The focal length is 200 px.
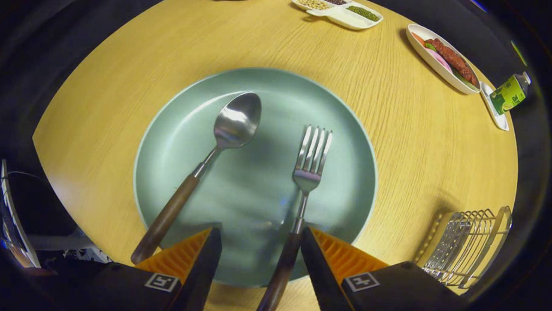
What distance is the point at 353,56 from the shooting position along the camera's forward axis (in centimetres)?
22.6

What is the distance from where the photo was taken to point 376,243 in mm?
152

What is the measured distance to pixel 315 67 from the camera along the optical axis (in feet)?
0.70

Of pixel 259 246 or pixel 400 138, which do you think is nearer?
pixel 259 246

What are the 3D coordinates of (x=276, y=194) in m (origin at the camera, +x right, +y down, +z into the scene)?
(0.000, 0.037, 0.160)

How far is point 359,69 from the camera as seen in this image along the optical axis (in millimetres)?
217

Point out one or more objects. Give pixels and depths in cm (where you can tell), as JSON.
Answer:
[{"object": "oval white dish", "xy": [443, 58]}, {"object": "large pale green plate", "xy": [344, 130], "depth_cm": 16.9}, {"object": "spoon", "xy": [213, 154], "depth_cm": 16.2}, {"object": "wire cutlery holder", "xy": [467, 247]}, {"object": "small green-labelled bottle", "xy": [510, 93]}, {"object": "fork", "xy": [303, 185], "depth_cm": 16.0}]

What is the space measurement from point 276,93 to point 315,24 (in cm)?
20.1

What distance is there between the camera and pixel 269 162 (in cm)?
16.8

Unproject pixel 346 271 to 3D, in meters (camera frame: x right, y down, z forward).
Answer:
(0.038, 0.070, 0.082)

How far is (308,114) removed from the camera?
180 mm

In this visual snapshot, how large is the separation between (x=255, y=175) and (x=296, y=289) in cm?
12.5

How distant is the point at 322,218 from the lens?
152 mm

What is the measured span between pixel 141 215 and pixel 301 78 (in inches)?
7.67

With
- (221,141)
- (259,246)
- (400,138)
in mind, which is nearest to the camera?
(259,246)

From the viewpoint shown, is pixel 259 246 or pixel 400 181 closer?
pixel 259 246

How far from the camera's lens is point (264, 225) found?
150 mm

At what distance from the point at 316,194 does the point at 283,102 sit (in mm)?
101
